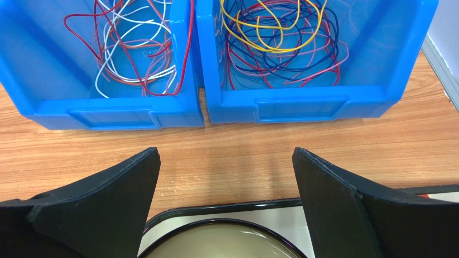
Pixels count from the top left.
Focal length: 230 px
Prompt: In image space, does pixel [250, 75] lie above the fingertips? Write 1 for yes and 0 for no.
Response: 1

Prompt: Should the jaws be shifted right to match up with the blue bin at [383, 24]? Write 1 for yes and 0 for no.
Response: 1

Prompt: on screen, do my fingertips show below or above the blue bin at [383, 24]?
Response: below

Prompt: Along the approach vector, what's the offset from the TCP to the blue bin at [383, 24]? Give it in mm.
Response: 95

